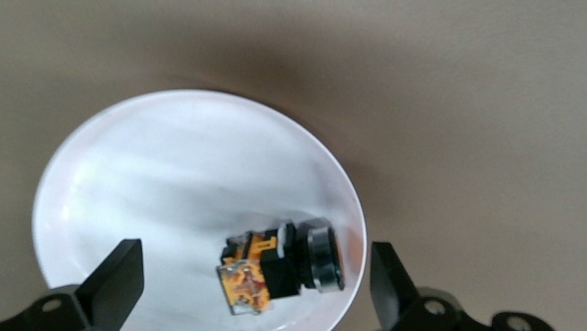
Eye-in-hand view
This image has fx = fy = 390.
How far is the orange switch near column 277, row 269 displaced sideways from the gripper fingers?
0.3 inches to the right.
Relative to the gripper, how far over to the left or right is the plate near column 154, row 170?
2.4 inches to the left.
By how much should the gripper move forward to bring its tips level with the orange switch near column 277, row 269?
1.3 inches.
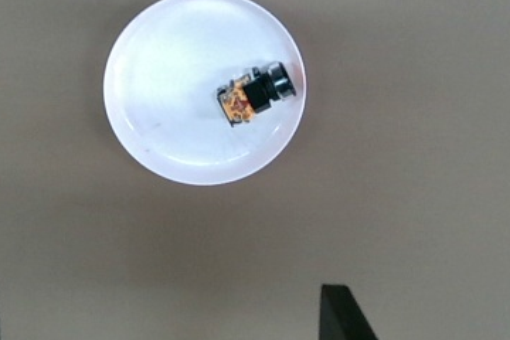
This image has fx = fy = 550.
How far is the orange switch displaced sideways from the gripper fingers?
2.4 inches to the right.
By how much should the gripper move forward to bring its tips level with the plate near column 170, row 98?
14.0 inches.
